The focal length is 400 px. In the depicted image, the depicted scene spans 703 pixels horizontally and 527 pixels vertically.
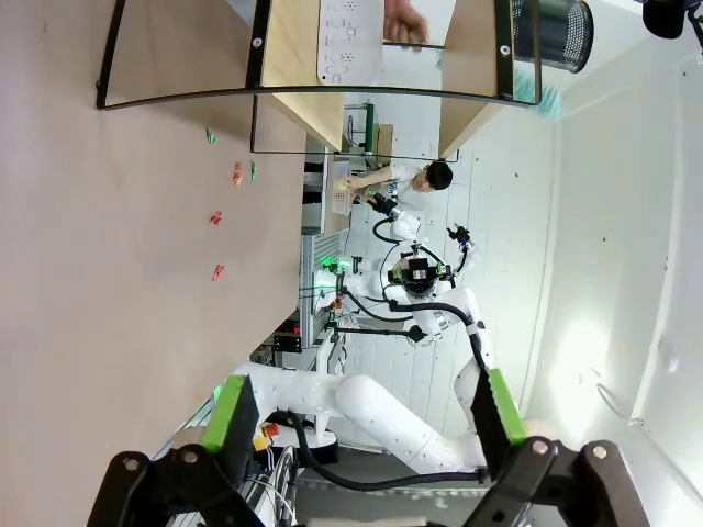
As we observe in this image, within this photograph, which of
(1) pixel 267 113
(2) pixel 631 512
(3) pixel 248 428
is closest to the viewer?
(2) pixel 631 512

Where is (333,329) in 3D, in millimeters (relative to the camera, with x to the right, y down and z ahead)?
(-126, 396, 2583)

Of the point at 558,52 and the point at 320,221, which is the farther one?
the point at 320,221

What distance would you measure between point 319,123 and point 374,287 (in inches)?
68.22

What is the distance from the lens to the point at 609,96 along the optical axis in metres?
2.334

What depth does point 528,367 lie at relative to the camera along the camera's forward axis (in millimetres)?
3869

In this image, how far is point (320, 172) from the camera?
76.76 inches

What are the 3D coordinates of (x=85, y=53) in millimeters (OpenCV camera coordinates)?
(-227, -184, 246)

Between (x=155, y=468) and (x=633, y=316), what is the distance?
2.715m

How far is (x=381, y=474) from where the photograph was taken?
12.445ft

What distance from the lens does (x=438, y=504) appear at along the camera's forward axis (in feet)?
10.624

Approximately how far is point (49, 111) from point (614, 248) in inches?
117.49

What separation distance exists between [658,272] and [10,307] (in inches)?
101.89

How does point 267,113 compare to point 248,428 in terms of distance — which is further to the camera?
point 267,113

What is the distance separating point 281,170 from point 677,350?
2123 mm

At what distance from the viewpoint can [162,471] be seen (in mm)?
90

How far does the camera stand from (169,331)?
17.75 inches

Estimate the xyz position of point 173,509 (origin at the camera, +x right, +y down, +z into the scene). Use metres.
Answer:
(-0.050, 0.067, 0.088)

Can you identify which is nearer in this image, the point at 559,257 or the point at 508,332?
the point at 559,257

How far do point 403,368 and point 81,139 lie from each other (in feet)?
13.431

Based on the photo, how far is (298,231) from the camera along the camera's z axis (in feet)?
3.486

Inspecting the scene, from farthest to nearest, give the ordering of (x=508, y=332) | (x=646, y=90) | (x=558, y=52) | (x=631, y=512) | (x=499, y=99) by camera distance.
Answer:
1. (x=508, y=332)
2. (x=646, y=90)
3. (x=558, y=52)
4. (x=499, y=99)
5. (x=631, y=512)

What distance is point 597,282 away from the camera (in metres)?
2.633
